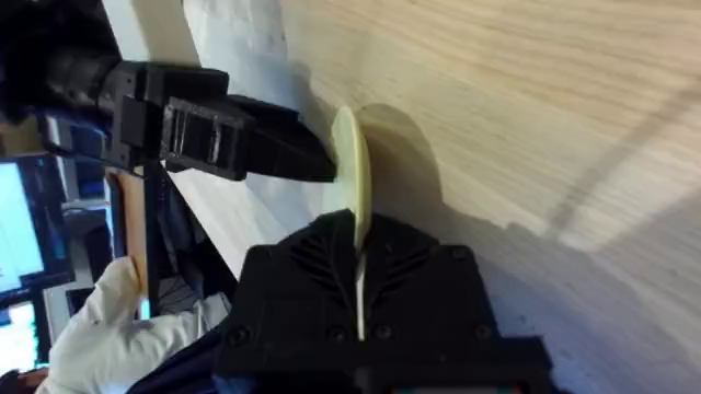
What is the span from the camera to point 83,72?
252mm

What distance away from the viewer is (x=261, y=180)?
37.5 cm

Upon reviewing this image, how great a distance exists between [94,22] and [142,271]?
50.27 inches

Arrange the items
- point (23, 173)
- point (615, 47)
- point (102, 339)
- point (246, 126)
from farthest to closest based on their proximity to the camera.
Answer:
point (23, 173) → point (102, 339) → point (246, 126) → point (615, 47)

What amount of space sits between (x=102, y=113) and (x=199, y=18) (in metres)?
0.23

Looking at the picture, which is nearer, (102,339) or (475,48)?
(475,48)

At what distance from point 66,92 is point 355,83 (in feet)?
0.61

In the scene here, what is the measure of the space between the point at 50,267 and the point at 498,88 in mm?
1892

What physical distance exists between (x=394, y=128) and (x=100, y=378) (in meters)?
1.48

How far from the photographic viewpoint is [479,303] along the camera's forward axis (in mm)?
137

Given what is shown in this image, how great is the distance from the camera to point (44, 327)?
241.1cm

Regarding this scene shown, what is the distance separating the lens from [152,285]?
1353 mm

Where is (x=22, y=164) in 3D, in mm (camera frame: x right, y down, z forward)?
(-1169, -93, 1404)

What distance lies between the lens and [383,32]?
8.85 inches

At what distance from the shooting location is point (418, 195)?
0.725ft

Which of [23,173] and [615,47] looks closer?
[615,47]

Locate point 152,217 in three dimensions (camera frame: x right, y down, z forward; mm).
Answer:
(-606, 78, 1198)

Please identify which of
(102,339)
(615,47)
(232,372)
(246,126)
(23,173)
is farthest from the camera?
(23,173)

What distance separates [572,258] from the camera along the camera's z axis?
0.16 m

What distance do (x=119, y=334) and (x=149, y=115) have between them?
1.42 meters

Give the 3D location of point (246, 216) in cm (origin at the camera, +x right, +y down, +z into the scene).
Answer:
(-11.1, 2.6, 41.2)

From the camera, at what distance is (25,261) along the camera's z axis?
1502 mm

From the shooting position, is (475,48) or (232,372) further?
(475,48)
